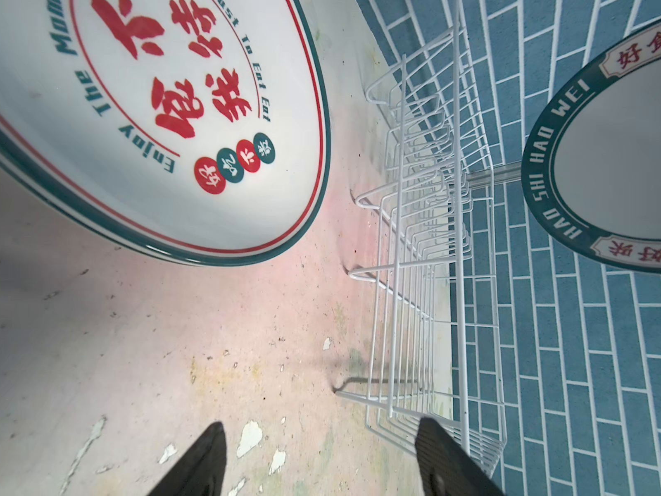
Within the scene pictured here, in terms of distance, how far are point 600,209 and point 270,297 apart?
10.57 inches

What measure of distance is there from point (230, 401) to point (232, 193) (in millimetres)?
119

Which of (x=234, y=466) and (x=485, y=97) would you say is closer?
(x=234, y=466)

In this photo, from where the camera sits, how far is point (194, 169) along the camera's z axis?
14.5 cm

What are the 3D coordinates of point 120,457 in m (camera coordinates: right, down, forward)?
(-0.095, 0.089, 0.116)

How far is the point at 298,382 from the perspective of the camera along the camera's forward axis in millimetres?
218

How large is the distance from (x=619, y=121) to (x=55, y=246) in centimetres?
38.2

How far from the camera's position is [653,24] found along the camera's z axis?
0.240 metres

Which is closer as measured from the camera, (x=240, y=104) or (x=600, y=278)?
(x=240, y=104)

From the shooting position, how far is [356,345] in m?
0.299

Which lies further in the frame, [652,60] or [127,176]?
[652,60]

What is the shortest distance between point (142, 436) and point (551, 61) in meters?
0.680

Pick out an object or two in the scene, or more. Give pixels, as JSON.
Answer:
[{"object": "white wire dish rack", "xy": [419, 257]}]

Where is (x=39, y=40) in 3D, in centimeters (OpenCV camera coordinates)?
(-10.4, -6.9, 10.3)

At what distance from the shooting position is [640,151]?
230mm

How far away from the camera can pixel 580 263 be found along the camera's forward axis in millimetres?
644

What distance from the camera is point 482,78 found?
521 millimetres

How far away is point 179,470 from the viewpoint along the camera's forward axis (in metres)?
0.066
